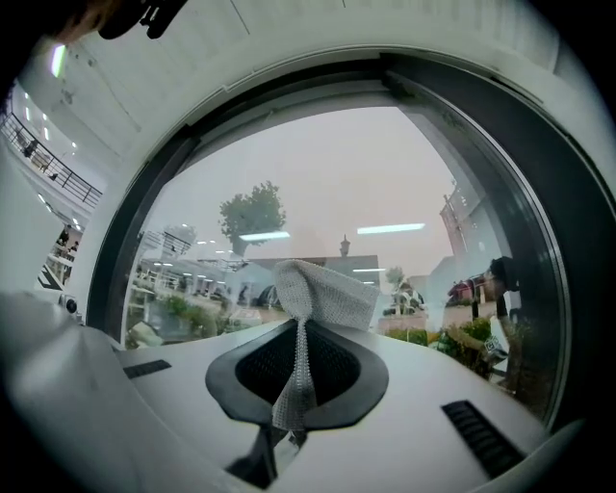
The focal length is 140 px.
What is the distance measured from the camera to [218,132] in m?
0.946

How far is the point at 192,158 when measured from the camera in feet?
3.111

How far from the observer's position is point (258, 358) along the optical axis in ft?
0.220

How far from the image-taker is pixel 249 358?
6.5 centimetres
